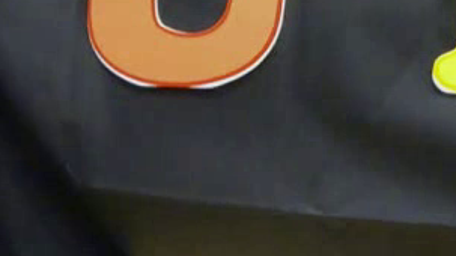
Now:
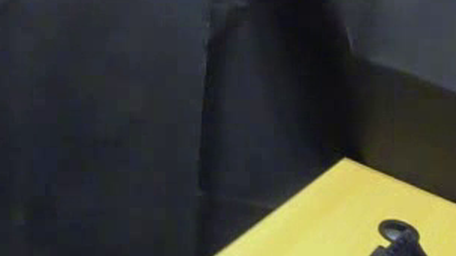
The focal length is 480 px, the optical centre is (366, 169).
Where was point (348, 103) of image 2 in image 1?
[102, 225]
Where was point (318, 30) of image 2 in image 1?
[49, 162]
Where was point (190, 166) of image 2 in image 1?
out of view
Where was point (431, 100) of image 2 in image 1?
[156, 204]
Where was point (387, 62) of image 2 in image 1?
[108, 178]
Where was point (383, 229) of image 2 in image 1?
out of view
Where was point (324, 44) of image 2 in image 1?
[58, 173]
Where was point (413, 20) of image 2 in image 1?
[112, 133]
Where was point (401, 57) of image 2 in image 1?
[116, 171]
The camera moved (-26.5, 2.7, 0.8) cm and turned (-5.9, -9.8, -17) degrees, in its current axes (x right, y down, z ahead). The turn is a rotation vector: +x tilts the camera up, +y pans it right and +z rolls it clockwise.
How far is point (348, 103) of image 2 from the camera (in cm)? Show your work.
Same point in image 1: (102, 225)
Lens distortion: too large to triangulate
Depth by eye ~ 70.9 cm
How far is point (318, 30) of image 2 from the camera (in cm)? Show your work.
Same point in image 1: (49, 162)
Lens distortion: too large to triangulate
Depth by eye ~ 66.3 cm
